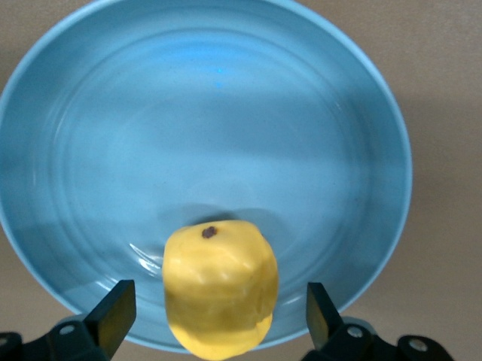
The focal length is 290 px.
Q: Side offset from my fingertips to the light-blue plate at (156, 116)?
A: 31 mm left
